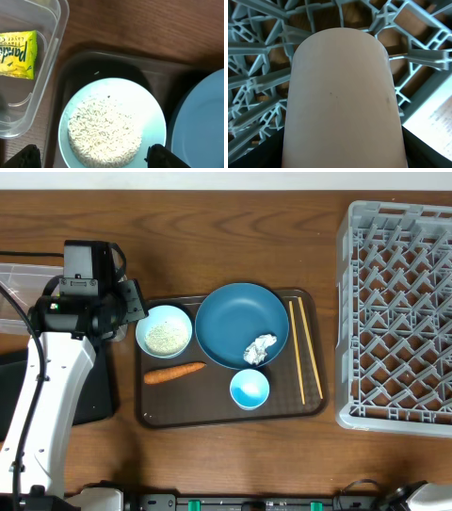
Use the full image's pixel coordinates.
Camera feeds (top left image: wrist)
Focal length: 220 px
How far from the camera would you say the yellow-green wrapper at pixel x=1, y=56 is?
8.9 in.

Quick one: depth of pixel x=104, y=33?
11.5 in.

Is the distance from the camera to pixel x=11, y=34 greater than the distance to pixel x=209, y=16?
No.

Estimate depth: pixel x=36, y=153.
3.6 in.

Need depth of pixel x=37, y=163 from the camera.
3.6 in.

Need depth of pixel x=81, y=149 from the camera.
10.0 in.

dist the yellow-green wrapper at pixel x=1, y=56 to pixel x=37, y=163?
6.9 in.

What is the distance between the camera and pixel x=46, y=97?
10.5 in.

